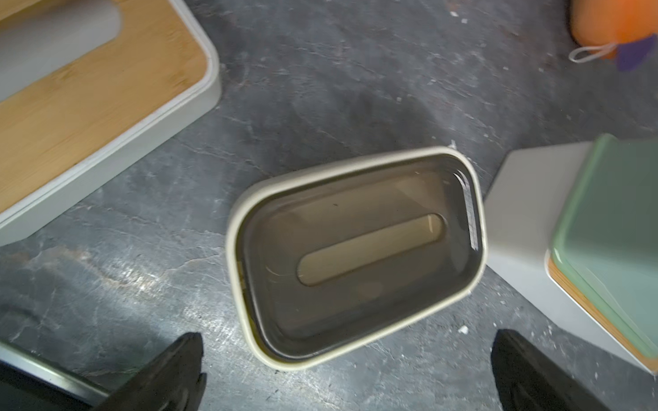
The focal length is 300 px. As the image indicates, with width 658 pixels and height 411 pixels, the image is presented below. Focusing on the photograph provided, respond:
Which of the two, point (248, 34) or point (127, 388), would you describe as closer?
point (127, 388)

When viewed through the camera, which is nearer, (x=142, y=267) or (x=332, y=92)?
(x=142, y=267)

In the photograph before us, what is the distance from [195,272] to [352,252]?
12.8cm

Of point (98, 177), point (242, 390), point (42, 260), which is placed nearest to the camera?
point (98, 177)

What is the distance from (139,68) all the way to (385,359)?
30.0 centimetres

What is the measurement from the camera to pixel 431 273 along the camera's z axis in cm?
23.2

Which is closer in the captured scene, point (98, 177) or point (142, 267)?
point (98, 177)

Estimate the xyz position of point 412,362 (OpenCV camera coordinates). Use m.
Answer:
(0.087, 0.149, 0.312)

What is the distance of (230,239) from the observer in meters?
0.192

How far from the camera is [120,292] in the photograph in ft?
0.771

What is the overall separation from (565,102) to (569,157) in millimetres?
148

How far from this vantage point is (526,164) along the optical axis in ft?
0.986

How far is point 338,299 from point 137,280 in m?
0.151

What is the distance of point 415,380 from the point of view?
1.032 feet

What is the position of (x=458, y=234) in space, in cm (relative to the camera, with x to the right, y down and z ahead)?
(10.6, 2.2, 23.8)

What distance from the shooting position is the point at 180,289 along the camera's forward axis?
0.246 m

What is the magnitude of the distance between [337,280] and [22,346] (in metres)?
0.212

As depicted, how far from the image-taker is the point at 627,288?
211 mm

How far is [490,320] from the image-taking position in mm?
340

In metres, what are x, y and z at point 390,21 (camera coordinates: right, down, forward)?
(0.061, -0.170, 0.280)

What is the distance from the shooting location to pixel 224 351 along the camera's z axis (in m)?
0.259

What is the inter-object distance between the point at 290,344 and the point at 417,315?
94 millimetres

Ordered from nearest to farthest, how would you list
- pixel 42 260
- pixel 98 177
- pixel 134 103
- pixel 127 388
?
pixel 127 388, pixel 134 103, pixel 98 177, pixel 42 260
